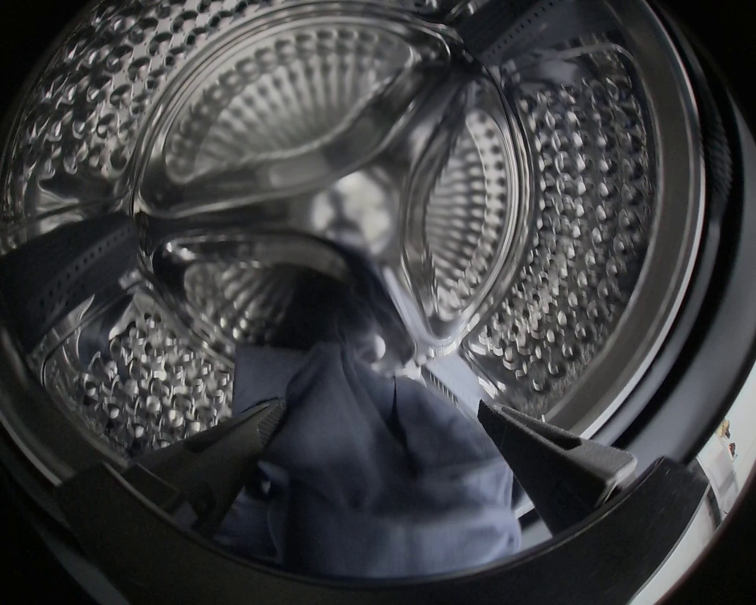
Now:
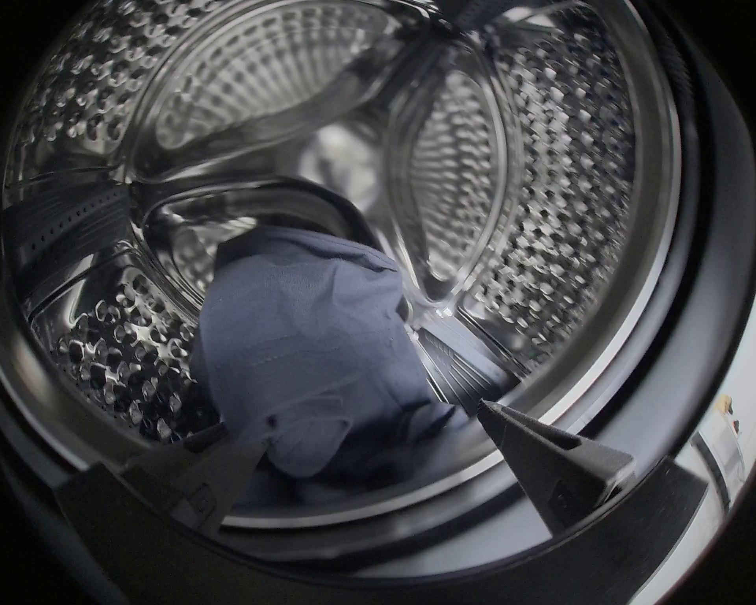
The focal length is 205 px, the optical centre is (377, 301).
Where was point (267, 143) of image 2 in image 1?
[282, 192]
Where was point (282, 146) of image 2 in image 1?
[296, 197]
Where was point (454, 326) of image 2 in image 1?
[456, 366]
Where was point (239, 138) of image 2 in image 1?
[253, 182]
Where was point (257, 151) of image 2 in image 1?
[269, 195]
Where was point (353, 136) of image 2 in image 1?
[368, 178]
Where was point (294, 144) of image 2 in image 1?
[308, 194]
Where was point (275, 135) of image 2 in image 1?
[288, 179]
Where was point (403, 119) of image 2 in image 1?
[421, 161]
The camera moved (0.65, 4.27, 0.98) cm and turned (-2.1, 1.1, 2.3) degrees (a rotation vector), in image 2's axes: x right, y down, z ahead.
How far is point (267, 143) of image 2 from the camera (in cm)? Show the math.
Match in image 1: (282, 192)
Lens distortion: too large to triangulate
Depth by eye ≈ 15.2 cm
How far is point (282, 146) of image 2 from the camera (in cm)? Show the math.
Match in image 1: (296, 197)
Lens distortion: too large to triangulate
Depth by eye ≈ 15.7 cm
